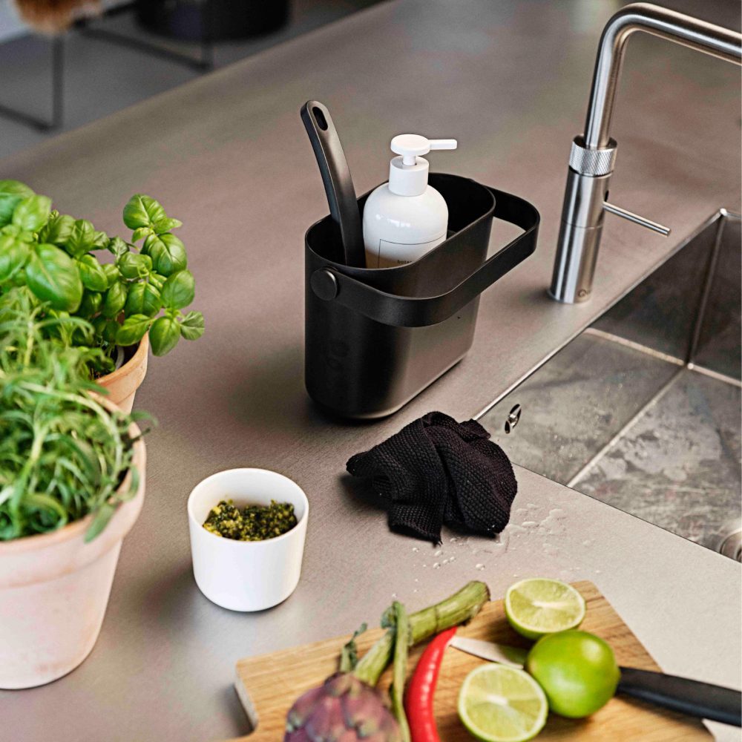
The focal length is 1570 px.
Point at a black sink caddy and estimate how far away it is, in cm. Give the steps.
Pixel: (404, 304)
Edges: (309, 393), (518, 197)
Size in the image = √((518 - 309)² + (393 - 197)²) = 287 px
Real size ≈ 20.8 cm
Depth = focal length · real size / size in the image = 1570 · 20.8 / 287 = 113.8 cm
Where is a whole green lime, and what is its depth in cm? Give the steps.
Pixel: (574, 671)
Edges: (538, 640), (608, 700)
Size in the image = √((608 - 538)² + (700 - 640)²) = 92 px
Real size ≈ 5.5 cm
Depth = focal length · real size / size in the image = 1570 · 5.5 / 92 = 93.9 cm
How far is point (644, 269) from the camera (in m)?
1.435
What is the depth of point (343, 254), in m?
1.133
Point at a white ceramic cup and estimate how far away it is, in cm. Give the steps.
Pixel: (245, 558)
Edges: (244, 469), (248, 610)
Size in the image = √((248 - 244)² + (610 - 469)²) = 141 px
Real size ≈ 9.1 cm
Depth = focal length · real size / size in the image = 1570 · 9.1 / 141 = 101.3 cm
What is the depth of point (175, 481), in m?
1.128
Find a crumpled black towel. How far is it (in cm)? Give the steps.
Pixel: (441, 477)
Edges: (350, 459), (515, 493)
Size in the image = √((515 - 350)² + (493 - 459)²) = 168 px
Real size ≈ 11.8 cm
Depth = focal length · real size / size in the image = 1570 · 11.8 / 168 = 110.3 cm
